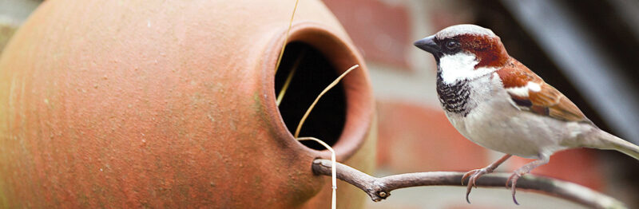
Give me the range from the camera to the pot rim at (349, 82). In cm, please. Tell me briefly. Approximately 40.0 centimeters.
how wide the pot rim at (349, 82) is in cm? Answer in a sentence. It measures about 6.9 centimeters.
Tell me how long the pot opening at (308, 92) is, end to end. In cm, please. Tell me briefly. Somewhere around 5.9 centimeters.
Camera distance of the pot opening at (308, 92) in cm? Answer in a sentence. I'd estimate 42.5 centimeters.
